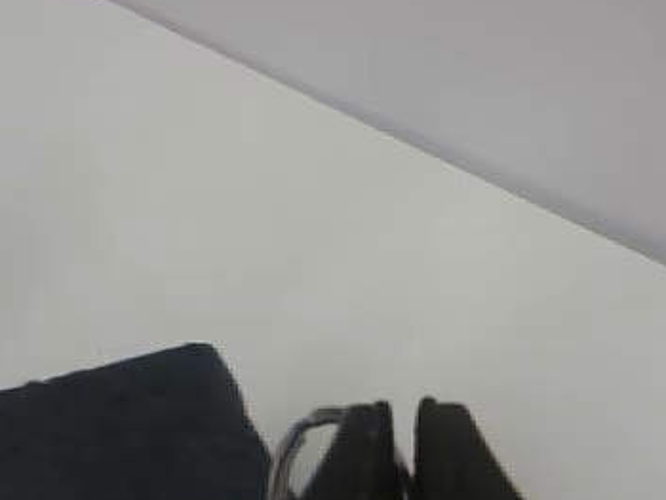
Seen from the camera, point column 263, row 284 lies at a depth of 46 centimeters.
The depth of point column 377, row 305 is 46 centimeters.
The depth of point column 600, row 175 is 49 centimeters.
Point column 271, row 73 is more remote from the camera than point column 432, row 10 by 10 centimeters.
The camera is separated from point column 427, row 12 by 48 centimeters.
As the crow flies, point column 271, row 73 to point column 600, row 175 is 21 centimeters.
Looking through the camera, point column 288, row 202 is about 51 centimeters away.
